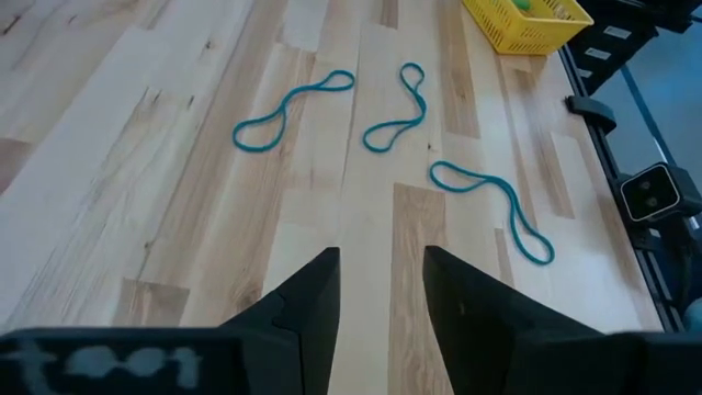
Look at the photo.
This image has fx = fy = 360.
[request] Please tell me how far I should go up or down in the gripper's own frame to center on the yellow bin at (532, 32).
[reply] Move 101 millimeters up.
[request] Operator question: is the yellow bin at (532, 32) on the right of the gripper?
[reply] yes
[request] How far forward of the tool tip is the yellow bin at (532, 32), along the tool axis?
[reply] Still 364 millimeters.
